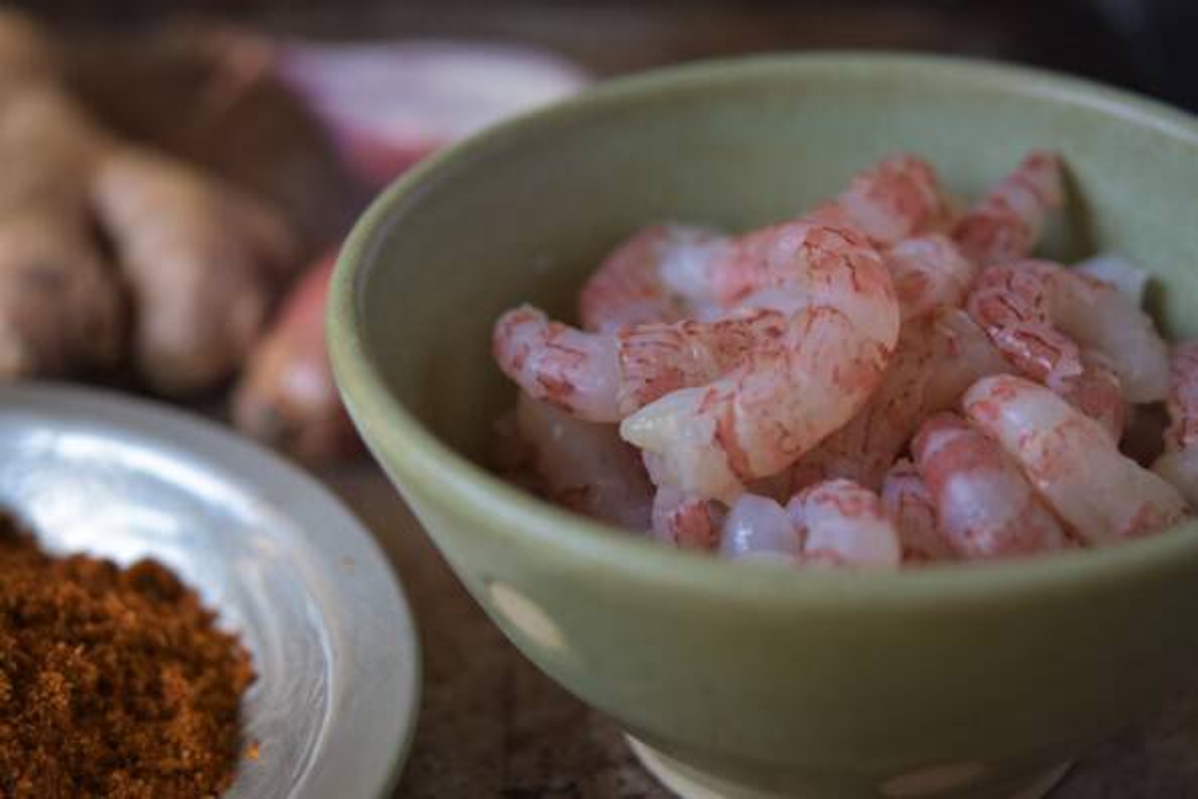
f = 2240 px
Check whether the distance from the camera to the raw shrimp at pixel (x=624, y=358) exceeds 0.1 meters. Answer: yes
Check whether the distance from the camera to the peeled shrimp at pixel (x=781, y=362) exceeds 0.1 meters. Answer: yes
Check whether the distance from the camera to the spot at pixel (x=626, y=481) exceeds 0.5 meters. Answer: no
